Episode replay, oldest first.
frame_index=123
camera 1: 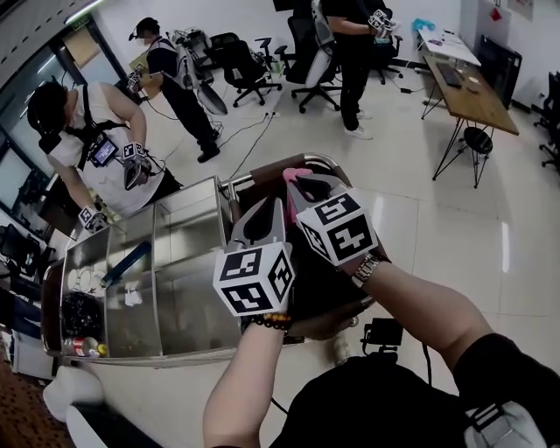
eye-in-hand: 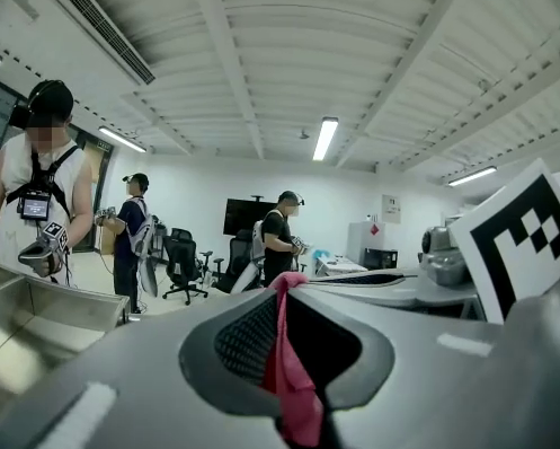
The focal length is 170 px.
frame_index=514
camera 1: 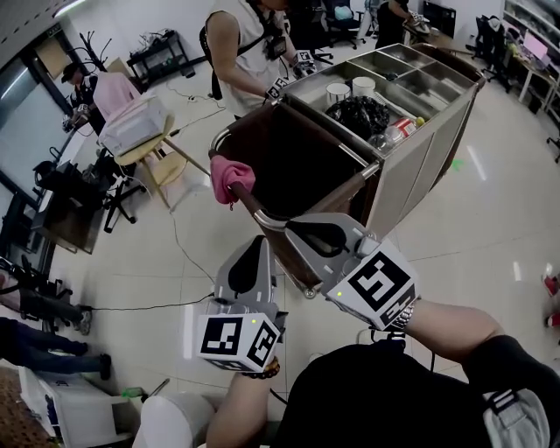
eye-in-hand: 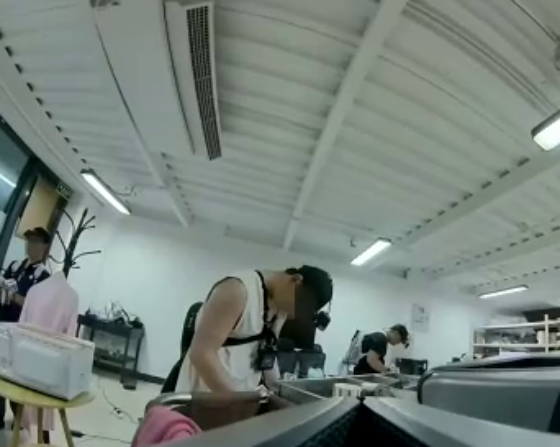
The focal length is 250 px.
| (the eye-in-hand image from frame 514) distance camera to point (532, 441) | 0.027m |
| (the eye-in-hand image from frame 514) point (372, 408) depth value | 0.074m |
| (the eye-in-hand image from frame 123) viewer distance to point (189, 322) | 0.067m |
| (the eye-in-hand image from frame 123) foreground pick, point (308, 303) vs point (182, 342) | point (182, 342) |
